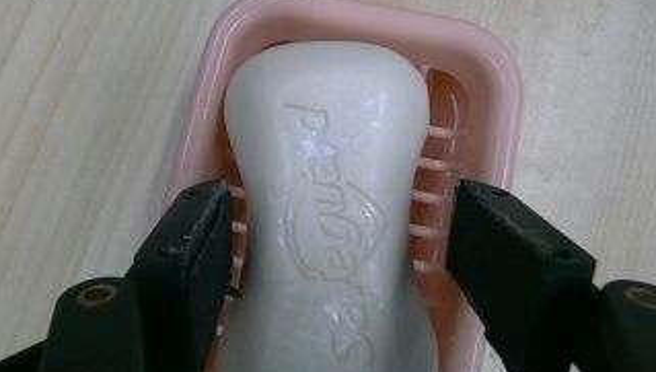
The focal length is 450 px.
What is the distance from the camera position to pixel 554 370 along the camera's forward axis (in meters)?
0.074

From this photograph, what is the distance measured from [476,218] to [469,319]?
1.29 inches

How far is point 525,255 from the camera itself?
0.074m

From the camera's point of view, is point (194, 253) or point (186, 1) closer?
point (194, 253)

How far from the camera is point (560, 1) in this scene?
0.511 feet

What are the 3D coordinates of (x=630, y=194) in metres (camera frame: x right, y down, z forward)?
(0.097, 0.003, 0.148)

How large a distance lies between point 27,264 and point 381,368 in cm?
11.9

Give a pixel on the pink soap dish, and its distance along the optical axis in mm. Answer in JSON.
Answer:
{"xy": [484, 70], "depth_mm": 119}

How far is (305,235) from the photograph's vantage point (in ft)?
0.267

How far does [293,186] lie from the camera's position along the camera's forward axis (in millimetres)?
82

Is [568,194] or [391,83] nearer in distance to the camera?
[391,83]

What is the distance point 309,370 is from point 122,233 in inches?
3.26

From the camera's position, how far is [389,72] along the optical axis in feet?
0.314

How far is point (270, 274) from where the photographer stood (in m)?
0.082

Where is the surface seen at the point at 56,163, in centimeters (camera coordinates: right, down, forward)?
(-9.1, -0.8, 14.3)

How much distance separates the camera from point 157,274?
6.6 cm

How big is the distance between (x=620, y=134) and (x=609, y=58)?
2.6cm

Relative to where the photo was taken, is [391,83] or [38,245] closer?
[391,83]
